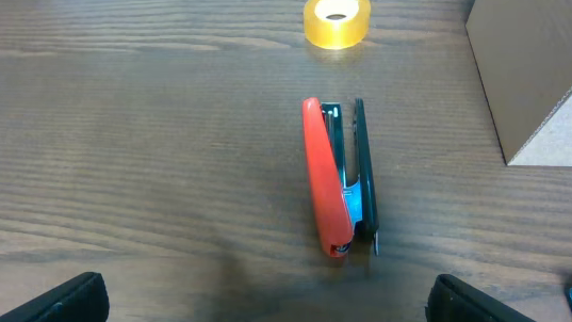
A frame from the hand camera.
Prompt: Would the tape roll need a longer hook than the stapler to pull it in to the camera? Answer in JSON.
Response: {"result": "yes"}

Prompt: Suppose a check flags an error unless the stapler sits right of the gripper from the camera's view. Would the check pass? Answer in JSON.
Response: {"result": "yes"}

